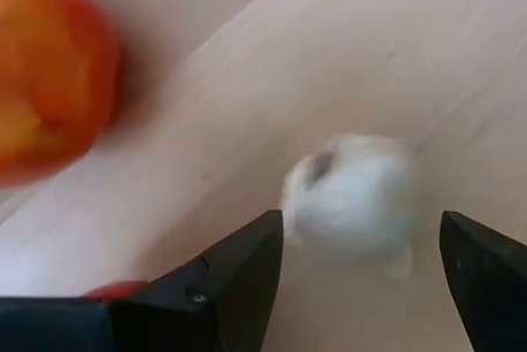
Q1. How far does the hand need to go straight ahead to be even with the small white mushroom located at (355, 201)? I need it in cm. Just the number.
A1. 3.3

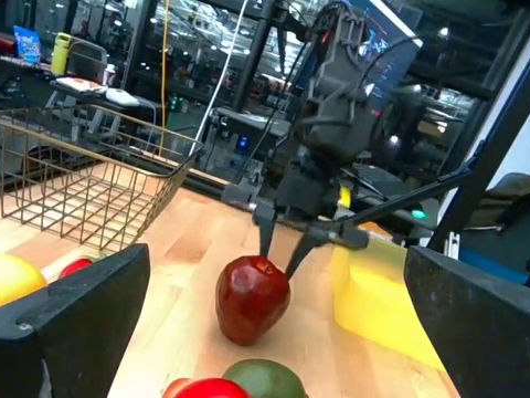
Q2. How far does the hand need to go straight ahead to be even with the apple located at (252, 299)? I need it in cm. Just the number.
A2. 18.8

